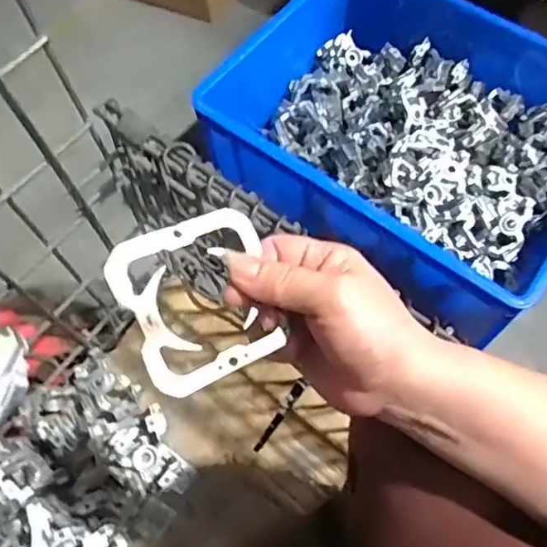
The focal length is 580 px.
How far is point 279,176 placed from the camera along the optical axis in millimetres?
821

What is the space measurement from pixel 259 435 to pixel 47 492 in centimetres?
25.3

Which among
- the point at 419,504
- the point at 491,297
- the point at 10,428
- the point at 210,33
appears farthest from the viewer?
the point at 210,33

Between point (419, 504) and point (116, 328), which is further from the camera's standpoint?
point (116, 328)

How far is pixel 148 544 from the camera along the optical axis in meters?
0.714

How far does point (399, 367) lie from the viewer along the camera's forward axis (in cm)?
27.7

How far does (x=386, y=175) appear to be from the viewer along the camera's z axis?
0.795 m

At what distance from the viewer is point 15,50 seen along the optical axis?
4.650 ft

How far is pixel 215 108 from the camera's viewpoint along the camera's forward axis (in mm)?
813

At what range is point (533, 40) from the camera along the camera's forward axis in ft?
2.760

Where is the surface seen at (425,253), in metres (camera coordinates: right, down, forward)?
(0.184, -0.025, 0.683)

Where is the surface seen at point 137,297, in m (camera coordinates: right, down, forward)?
(-0.061, 0.011, 0.273)

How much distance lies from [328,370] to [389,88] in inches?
30.24

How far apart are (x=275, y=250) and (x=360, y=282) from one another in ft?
0.162

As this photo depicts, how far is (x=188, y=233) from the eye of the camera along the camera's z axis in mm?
289

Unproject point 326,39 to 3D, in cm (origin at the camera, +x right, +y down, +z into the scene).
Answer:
(9.1, -40.0, 96.4)

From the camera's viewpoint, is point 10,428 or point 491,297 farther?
point 10,428

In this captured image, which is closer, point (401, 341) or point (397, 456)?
point (401, 341)

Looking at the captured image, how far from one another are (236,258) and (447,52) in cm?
86.8

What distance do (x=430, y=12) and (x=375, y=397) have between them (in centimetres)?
86.7

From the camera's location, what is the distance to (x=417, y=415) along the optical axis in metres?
0.287

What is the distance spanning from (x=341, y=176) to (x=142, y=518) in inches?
20.47

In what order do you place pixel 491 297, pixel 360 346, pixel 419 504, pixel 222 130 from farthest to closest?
pixel 222 130
pixel 491 297
pixel 419 504
pixel 360 346
